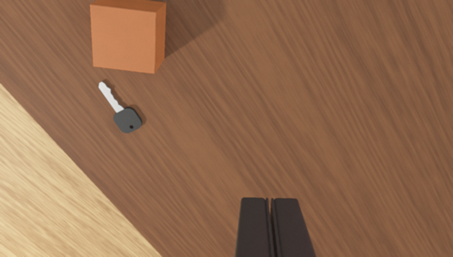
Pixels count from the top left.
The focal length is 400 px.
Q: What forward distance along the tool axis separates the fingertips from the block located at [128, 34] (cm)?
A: 20.8 cm forward.
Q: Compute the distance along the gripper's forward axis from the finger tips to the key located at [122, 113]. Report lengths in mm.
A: About 248 mm along the axis.
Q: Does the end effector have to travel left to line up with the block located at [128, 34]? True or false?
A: true
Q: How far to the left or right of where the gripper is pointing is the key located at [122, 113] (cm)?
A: 11.9 cm left to line up with the key located at [122, 113].
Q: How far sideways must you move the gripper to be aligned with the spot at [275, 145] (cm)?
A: Maybe 2.7 cm right.
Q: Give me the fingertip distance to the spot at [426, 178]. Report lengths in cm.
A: Approximately 33.2 cm.
